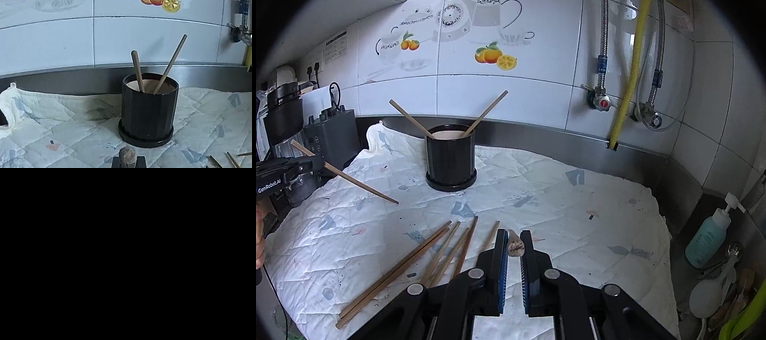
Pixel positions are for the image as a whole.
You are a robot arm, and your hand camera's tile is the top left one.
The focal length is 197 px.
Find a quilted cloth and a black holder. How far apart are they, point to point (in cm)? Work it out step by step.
Quilted cloth: pixel (50, 144), depth: about 35.7 cm
Black holder: pixel (148, 112), depth: about 34.0 cm
Difference across the image: about 19.6 cm
Depth difference = 35.7 - 34.0 = 1.7 cm
Total distance = sqrt(difference across the image^2 + depth difference^2) = sqrt(19.6^2 + 1.7^2) = 19.7 cm
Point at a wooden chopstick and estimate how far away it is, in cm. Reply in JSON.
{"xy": [127, 156], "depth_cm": 11.8}
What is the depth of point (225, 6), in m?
0.430
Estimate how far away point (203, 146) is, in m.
0.373
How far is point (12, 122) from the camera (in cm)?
37.4
